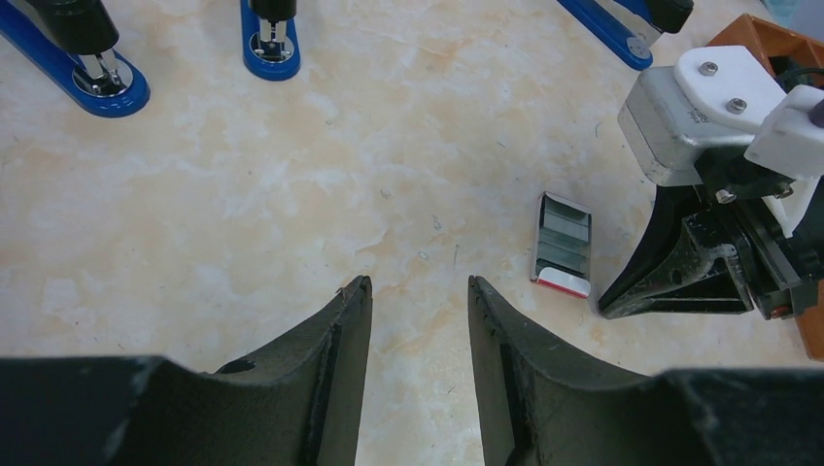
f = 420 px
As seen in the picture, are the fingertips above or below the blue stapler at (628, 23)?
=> below
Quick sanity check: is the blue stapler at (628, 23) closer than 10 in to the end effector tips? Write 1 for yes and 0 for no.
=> 0
